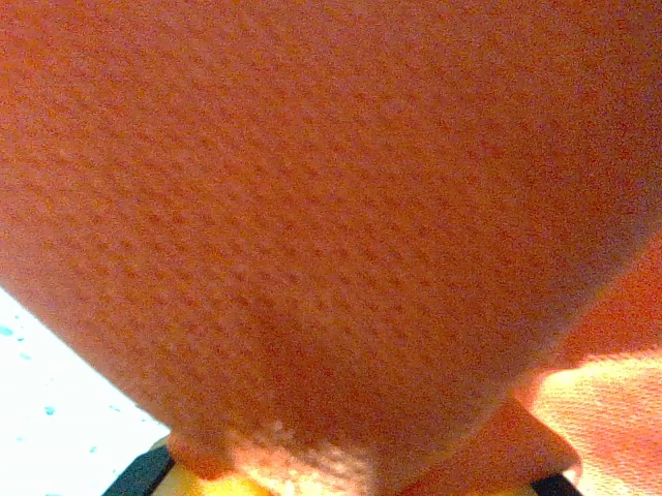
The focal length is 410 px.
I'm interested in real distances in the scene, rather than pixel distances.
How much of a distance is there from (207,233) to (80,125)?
0.071 ft

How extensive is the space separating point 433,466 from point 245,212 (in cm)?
4.5

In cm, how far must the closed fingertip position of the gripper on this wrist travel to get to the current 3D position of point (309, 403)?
4.1

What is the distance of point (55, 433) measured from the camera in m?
0.099

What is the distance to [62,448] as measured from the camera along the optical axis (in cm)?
10.2

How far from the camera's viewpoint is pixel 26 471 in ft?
0.348

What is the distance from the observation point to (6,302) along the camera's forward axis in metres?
0.078

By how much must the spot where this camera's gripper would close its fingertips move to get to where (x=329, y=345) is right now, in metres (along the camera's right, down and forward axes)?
(-0.002, -0.022, -0.039)

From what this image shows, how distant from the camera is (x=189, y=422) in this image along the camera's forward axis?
5.5 cm

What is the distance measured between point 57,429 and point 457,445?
95mm

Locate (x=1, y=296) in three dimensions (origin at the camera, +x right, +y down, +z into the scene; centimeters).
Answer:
(-6.4, 0.8, 7.7)

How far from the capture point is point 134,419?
0.317 feet

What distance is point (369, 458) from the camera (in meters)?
0.057

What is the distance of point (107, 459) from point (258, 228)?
0.295 feet

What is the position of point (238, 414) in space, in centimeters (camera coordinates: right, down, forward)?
(-1.3, 2.2, 5.4)

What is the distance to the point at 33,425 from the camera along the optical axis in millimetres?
97

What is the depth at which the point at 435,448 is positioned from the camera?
58 mm

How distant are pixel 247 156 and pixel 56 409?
0.084m

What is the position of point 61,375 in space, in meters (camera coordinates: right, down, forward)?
(-0.060, 0.027, 0.089)
